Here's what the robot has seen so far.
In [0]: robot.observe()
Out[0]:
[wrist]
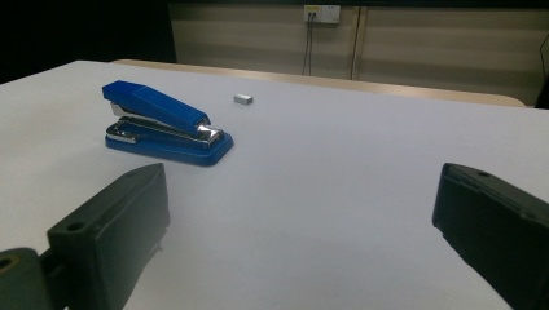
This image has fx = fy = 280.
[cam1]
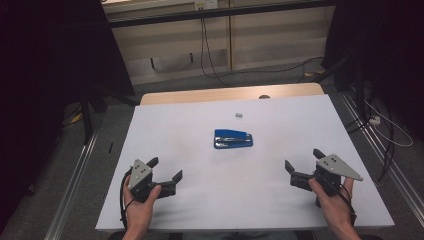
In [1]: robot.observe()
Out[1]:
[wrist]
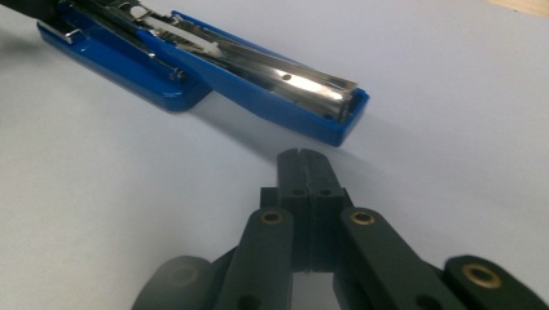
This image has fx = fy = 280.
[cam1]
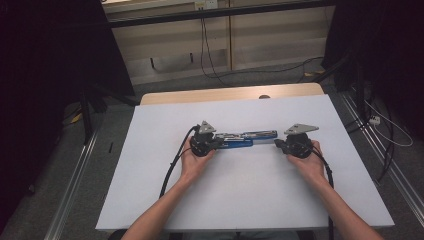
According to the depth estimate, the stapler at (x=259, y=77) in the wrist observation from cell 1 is 116 mm from the camera.
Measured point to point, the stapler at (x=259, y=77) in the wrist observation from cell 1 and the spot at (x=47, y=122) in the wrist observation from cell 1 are 118 mm apart.
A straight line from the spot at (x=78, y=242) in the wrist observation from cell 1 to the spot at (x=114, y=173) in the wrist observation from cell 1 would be 32 mm long.
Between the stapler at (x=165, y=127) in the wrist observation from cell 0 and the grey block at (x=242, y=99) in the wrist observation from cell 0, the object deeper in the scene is the grey block.
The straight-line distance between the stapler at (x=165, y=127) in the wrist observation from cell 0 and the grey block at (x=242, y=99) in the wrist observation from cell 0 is 125 mm.
